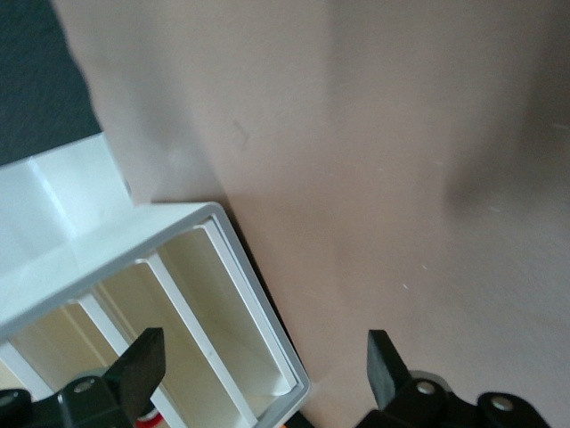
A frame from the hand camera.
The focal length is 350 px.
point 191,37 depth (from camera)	27.6 cm
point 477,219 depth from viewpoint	16.1 cm
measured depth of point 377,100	17.2 cm
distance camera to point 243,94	25.9 cm
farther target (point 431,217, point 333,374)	point 333,374
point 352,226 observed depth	23.4 cm
